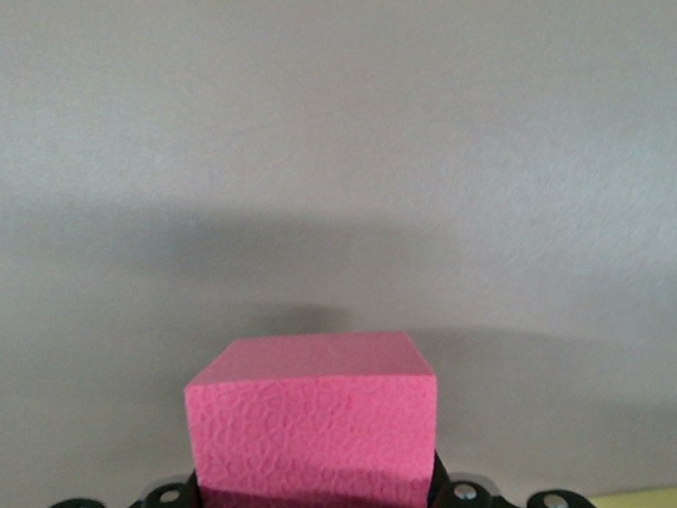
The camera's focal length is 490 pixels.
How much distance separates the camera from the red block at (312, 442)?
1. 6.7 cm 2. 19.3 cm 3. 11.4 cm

3

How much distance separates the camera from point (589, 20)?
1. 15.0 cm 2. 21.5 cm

2

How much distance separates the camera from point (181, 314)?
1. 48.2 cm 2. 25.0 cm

2

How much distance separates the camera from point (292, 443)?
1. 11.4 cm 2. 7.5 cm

1

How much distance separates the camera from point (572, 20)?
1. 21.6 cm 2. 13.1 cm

1

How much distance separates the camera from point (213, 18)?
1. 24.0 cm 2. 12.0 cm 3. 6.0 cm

1

